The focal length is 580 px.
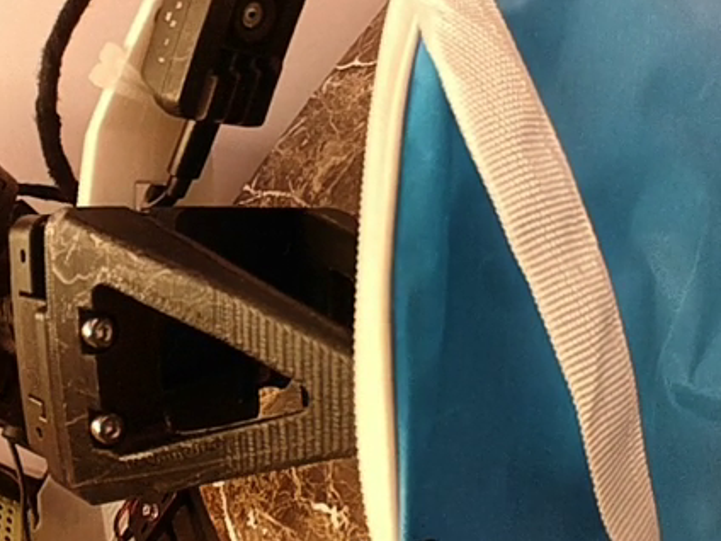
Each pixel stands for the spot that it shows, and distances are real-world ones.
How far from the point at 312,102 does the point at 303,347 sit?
1.748 ft

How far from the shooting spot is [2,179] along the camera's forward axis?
0.592 feet

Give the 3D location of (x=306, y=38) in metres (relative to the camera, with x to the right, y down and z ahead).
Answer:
(-0.062, -0.261, 0.621)

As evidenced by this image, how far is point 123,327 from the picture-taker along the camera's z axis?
0.120m

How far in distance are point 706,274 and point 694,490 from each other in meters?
0.059

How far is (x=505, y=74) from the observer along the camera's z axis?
0.287 feet

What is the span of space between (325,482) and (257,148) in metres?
0.402

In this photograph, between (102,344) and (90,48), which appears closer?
(102,344)

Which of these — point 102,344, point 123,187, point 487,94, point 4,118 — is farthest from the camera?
point 4,118

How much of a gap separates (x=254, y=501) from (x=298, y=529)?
0.163 feet

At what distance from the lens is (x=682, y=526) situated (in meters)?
0.125

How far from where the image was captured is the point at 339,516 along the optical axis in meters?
0.285

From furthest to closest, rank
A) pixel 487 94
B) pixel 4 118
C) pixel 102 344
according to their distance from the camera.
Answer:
pixel 4 118 → pixel 102 344 → pixel 487 94

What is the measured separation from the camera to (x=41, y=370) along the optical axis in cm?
12.2

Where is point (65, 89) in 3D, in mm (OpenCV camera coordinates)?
(-311, -188, 540)

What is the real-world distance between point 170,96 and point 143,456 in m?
0.089

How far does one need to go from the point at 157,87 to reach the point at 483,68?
95mm

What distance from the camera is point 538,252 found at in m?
0.084

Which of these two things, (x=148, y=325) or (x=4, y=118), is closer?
(x=148, y=325)

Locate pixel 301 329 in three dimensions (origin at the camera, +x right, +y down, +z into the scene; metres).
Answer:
(-0.010, 0.010, 0.101)

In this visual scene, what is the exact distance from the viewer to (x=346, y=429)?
0.101m

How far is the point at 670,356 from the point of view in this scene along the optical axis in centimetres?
13.8

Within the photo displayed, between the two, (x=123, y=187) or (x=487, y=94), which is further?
(x=123, y=187)
